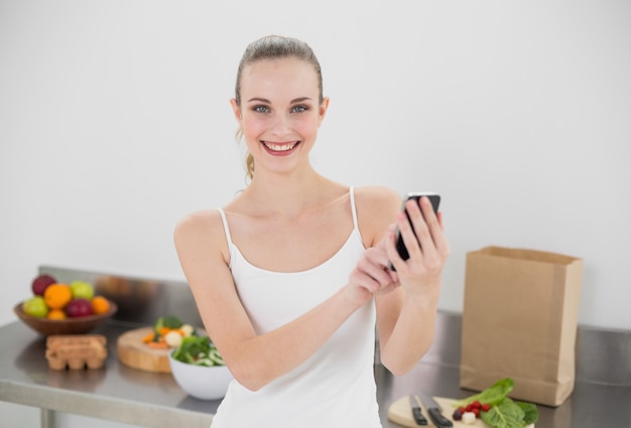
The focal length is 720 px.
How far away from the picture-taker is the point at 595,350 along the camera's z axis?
5.71 ft

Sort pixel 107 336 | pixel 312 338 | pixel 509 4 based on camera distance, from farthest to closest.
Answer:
1. pixel 107 336
2. pixel 509 4
3. pixel 312 338

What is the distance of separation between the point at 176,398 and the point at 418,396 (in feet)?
1.87

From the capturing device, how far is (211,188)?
2148 mm

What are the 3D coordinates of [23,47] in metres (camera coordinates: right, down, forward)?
(-0.96, -0.54, 2.37)

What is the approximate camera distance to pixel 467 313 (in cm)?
171

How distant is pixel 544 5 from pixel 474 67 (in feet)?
0.71

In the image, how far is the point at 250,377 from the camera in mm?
1165

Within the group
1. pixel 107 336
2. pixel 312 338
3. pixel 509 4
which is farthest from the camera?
pixel 107 336

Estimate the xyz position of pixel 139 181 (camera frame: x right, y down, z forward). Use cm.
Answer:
(-54, -10, 224)

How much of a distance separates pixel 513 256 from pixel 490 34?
1.81ft

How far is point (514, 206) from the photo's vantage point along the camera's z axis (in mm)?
1810

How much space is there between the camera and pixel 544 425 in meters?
1.55

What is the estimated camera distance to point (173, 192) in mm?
2195

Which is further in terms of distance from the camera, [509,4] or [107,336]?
[107,336]

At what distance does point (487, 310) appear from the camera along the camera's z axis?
5.52 feet

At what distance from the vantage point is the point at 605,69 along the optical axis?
1.71 metres

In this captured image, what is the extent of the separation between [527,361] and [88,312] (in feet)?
4.03

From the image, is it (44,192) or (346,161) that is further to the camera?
(44,192)

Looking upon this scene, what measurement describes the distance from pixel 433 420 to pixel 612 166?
2.43 ft

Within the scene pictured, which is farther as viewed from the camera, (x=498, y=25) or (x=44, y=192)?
(x=44, y=192)

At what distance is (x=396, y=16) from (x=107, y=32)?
93cm

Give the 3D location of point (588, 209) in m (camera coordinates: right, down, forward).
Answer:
(0.66, -0.01, 1.75)
